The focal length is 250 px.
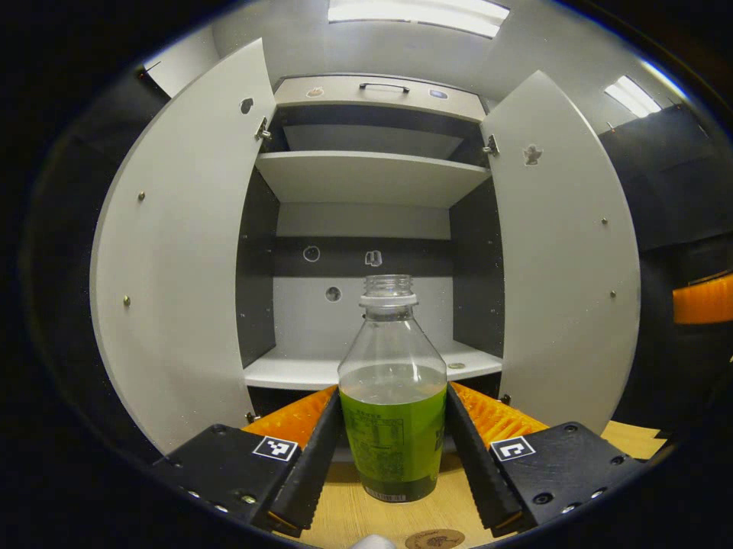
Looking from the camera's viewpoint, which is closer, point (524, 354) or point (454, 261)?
point (524, 354)

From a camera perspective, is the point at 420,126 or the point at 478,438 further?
the point at 420,126

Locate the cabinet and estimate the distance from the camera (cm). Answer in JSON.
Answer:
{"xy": [366, 175], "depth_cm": 45.5}

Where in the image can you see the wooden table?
(351, 511)

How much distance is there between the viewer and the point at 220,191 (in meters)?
0.27

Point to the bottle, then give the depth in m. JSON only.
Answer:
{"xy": [392, 396], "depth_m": 0.098}

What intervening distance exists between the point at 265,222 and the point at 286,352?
0.35 m

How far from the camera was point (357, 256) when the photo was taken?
24.27 inches

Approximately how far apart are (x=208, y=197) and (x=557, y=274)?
46.0 cm

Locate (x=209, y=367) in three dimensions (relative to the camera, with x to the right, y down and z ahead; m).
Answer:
(-0.200, 0.129, 0.237)

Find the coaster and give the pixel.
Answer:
(435, 540)

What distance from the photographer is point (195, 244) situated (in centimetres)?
23.1

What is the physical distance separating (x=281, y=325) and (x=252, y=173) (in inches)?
15.86

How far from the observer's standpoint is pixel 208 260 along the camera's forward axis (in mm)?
263

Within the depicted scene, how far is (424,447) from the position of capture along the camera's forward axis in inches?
3.74

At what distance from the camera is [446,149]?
53.3 cm

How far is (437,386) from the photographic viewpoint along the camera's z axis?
105mm

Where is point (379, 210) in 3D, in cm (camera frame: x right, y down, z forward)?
(3.3, -19.5, 63.6)

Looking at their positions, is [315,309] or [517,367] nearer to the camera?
[517,367]

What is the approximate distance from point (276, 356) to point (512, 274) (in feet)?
1.66

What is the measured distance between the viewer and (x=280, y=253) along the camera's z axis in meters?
0.59
